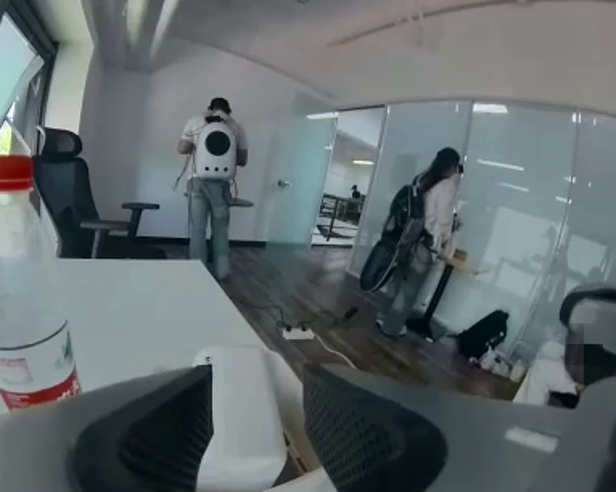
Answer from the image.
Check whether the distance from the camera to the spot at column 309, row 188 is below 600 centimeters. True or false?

True.

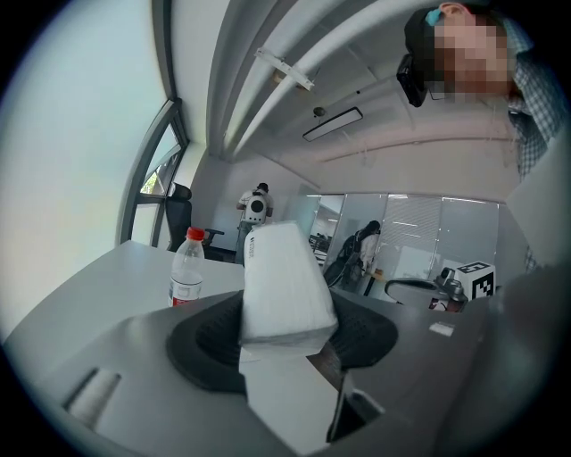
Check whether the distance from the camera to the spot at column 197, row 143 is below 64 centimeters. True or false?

False.

